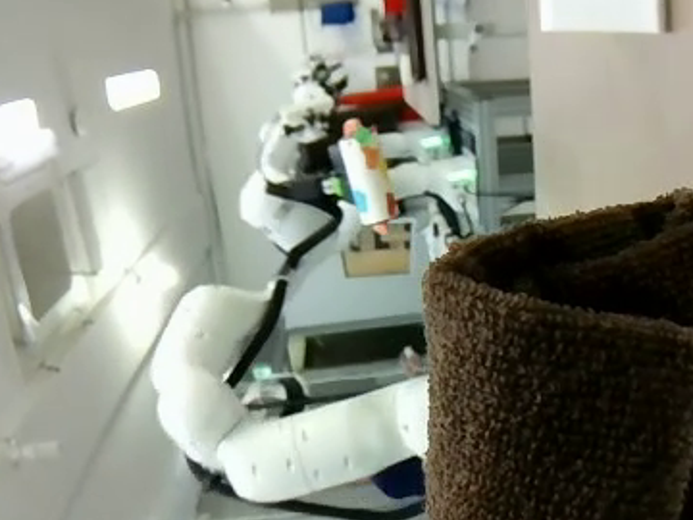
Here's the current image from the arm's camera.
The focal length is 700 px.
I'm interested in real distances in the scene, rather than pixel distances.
1. Say how far point (170, 10) is from point (87, 266). No need to be exact.
about 2.8 m
2. Which has the larger depth value, point (566, 135) or point (108, 168)?
point (108, 168)
3. Which of point (647, 180) and point (181, 264) is at the greater distance from the camera?
point (181, 264)
4. Of point (264, 519) and point (170, 10), which one is farther from the camera?
point (170, 10)
5. Give the depth of point (87, 266) relative to the camera. No need to be exact.
about 3.5 m
